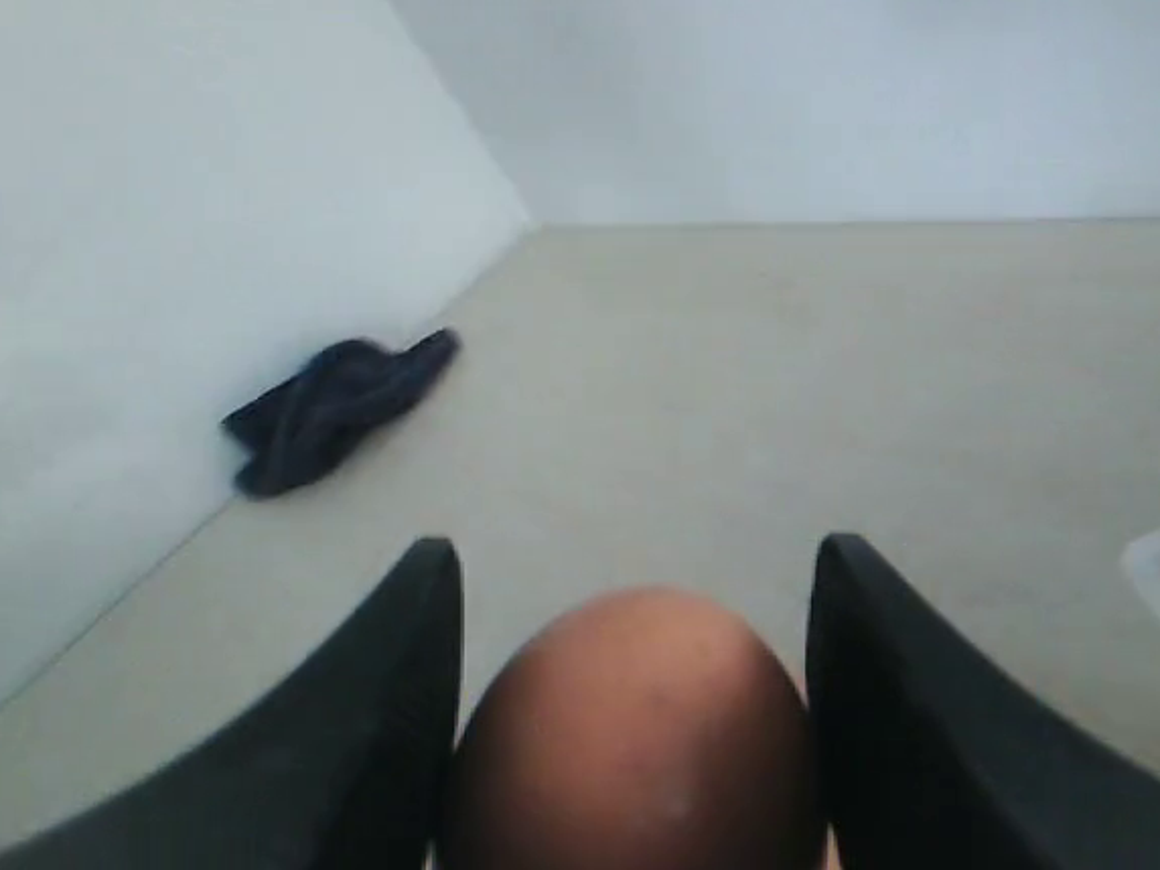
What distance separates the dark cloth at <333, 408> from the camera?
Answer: About 0.767 m
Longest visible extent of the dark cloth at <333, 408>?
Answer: About 0.202 m
